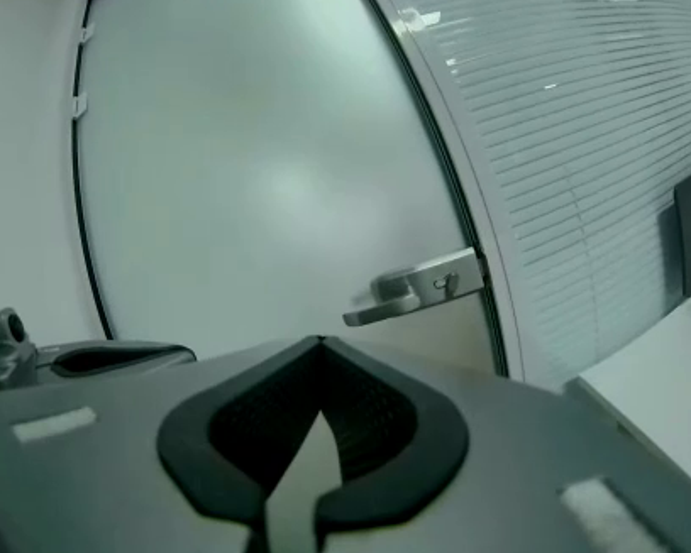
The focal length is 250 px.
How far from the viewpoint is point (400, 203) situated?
1.288 ft

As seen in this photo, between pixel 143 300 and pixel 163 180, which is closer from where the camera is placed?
pixel 163 180

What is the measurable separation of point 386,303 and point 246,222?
0.28 m

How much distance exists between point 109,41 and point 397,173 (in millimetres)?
934

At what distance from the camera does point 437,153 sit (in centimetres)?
36.8

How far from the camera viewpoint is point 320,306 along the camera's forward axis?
1.455ft

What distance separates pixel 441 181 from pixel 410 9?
1.058 feet

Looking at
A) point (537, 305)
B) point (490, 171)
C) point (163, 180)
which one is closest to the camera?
point (490, 171)

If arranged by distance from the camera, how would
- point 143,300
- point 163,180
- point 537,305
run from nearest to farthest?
point 537,305
point 163,180
point 143,300

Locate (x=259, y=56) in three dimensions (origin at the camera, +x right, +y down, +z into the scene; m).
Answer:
(-0.160, -0.413, 0.354)

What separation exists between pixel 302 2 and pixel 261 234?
18.90 inches

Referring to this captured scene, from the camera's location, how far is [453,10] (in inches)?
11.27

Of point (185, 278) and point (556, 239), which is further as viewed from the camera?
point (185, 278)

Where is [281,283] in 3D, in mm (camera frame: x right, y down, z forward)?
(-110, 14, 443)

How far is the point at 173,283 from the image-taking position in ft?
1.56

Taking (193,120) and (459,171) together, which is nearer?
(459,171)

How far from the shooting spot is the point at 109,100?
0.40 m

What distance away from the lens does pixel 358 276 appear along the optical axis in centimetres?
42.5

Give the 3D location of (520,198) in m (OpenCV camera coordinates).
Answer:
(0.278, -0.109, 0.352)

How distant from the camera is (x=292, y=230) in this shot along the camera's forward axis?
0.42 metres

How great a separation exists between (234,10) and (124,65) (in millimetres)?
358

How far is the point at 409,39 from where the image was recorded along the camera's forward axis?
306 mm

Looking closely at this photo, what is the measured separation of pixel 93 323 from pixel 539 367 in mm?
982
